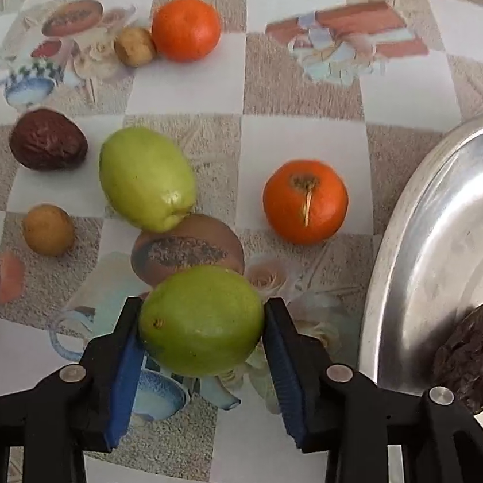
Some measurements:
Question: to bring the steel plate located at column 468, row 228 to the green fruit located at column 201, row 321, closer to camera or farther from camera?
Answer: Closer

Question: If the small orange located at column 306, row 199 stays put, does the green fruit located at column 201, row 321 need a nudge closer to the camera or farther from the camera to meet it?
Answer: Farther

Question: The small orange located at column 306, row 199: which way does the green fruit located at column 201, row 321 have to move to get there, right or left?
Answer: Right

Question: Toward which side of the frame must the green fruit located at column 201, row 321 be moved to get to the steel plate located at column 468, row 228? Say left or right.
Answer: Right

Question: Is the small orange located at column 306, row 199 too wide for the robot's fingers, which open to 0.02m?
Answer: Yes

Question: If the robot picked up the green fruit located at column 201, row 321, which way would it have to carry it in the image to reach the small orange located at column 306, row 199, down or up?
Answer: Up

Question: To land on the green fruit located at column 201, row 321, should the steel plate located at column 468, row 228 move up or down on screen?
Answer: Down

